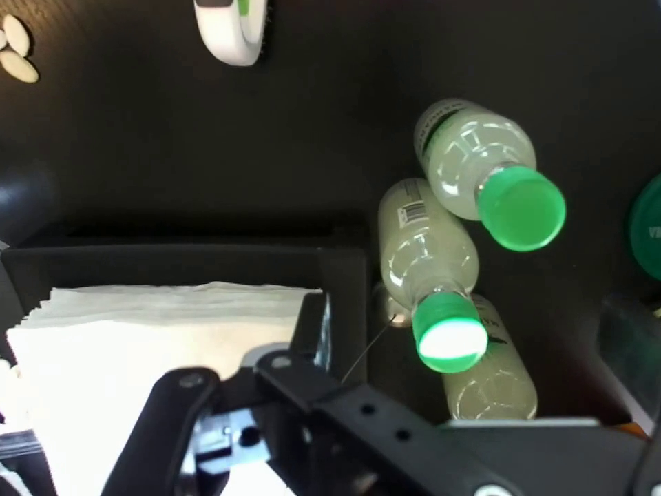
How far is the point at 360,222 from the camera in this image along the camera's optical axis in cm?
33.8

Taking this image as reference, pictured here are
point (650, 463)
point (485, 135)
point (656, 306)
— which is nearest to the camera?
point (650, 463)

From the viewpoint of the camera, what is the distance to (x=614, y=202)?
0.320 m

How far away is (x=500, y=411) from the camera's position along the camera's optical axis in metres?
0.244

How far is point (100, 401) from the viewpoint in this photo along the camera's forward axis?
0.975 ft

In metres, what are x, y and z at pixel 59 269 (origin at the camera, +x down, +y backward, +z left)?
(0.013, -0.319, 0.162)

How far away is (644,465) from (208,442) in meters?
0.077

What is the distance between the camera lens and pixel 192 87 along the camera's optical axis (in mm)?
315

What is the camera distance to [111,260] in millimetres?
317

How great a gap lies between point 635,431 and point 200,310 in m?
0.336

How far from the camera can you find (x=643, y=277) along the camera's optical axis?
1.106ft

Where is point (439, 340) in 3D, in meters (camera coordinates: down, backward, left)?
(0.033, -0.177, -0.039)

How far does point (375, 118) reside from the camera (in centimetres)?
31.3

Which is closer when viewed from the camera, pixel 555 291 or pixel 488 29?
pixel 488 29

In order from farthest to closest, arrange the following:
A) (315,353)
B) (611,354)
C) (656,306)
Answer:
(656,306), (611,354), (315,353)

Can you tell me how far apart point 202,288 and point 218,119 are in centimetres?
10.5

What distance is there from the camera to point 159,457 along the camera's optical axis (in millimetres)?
88

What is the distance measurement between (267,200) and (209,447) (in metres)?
0.245

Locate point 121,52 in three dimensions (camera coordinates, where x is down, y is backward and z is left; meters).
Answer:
(-0.116, -0.311, 0.123)

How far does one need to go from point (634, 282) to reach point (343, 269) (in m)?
0.210

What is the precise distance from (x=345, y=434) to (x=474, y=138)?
155 mm

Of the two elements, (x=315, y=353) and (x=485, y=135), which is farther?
(x=485, y=135)

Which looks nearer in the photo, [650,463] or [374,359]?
[650,463]
